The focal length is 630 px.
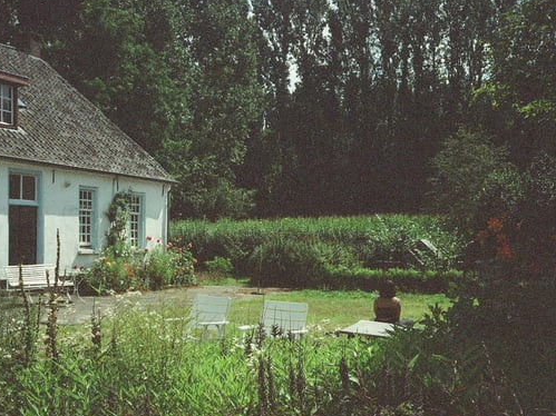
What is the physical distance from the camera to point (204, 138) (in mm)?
35721

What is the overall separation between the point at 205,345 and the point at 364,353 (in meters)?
1.84

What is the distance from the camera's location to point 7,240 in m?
15.2

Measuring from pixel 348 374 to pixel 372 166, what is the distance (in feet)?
143

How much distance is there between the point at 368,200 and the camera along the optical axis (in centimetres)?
4632

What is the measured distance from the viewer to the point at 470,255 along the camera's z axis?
7.24 m

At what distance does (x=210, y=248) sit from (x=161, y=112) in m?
6.80

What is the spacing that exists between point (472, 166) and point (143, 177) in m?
11.3

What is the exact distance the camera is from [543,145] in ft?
46.1

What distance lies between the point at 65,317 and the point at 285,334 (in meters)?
5.93

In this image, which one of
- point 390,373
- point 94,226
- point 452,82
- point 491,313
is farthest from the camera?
point 452,82

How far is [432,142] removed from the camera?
4549cm

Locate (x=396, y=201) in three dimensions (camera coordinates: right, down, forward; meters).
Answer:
(8.45, -0.43, 45.47)

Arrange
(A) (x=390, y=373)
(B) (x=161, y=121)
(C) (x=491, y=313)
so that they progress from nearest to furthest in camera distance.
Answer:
(A) (x=390, y=373), (C) (x=491, y=313), (B) (x=161, y=121)

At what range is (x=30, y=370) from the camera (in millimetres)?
4340

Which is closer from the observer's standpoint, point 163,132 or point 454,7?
point 163,132

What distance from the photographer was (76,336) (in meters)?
5.61

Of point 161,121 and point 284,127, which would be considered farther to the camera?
point 284,127

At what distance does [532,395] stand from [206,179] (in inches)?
1322

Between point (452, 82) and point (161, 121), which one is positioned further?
point (452, 82)

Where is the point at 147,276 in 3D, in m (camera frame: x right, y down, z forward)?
(-3.76, 1.97, 17.84)

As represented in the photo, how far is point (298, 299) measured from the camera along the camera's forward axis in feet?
51.3

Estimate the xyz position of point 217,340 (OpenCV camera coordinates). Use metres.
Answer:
(-0.64, 1.41, 6.57)
